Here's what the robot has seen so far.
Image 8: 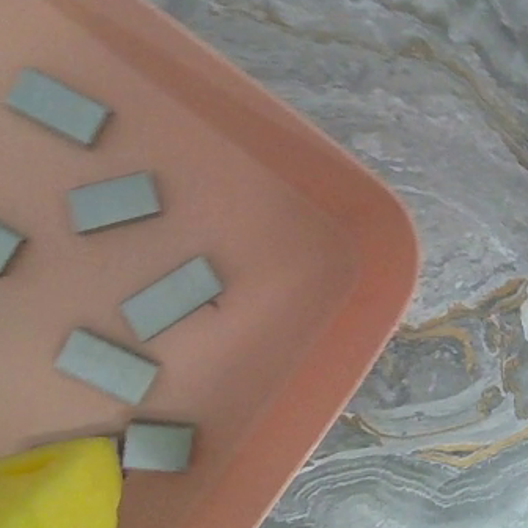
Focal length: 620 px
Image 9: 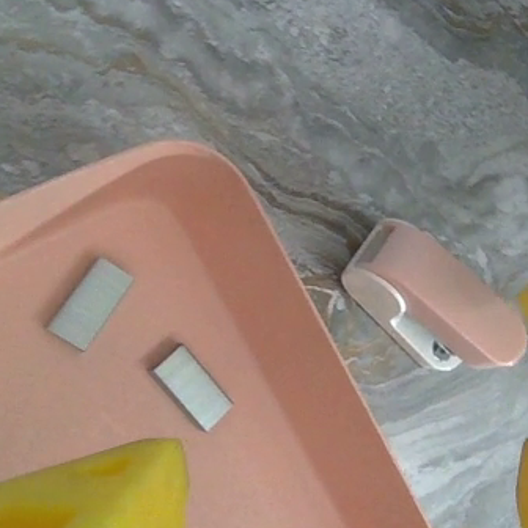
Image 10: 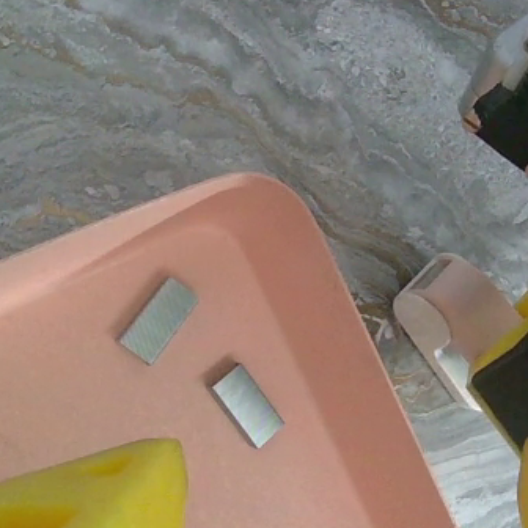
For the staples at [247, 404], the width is 0.5 inches.
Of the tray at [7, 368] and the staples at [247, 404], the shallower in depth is the tray.
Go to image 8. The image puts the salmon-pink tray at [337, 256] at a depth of 7.2 inches.
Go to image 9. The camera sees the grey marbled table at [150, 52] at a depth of 8.0 inches.
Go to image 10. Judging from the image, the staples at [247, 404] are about 1.0 inches long.
